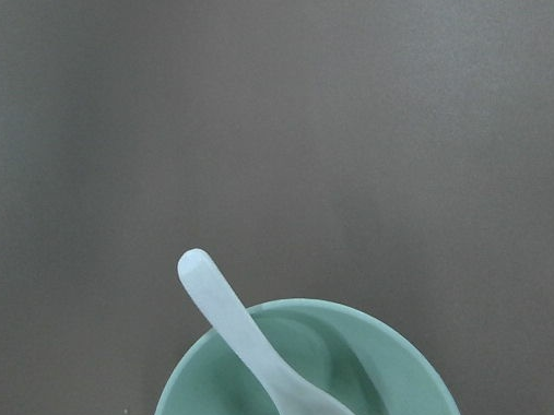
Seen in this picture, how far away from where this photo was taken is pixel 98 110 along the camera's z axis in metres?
0.33

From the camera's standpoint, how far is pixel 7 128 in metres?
0.34

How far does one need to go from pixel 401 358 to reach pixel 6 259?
0.25m

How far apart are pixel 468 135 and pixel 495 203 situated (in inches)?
1.62

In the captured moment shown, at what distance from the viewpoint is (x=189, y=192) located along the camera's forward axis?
30.8 cm

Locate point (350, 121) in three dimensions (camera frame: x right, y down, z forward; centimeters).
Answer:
(4.3, -5.1, 30.2)

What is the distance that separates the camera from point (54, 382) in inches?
11.47

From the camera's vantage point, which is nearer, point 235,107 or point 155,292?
point 155,292

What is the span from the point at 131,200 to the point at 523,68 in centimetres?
24.4

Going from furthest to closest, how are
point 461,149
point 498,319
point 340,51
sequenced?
point 340,51 → point 461,149 → point 498,319

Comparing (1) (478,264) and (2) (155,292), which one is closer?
(1) (478,264)

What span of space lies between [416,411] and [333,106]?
0.17 metres

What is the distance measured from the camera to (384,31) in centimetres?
31.4

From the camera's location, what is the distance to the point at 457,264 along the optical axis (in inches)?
10.71

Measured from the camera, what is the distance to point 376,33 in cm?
31.5

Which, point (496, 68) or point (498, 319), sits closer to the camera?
point (498, 319)

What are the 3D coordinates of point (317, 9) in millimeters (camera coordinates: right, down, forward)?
(26, -127, 326)

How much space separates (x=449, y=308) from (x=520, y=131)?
0.348ft

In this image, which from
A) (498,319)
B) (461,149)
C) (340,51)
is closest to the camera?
(498,319)

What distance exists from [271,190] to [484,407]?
15.8 centimetres

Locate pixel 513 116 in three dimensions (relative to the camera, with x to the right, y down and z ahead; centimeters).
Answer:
(13.2, -5.1, 28.8)

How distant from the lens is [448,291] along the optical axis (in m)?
0.27

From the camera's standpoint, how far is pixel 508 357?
0.26 meters
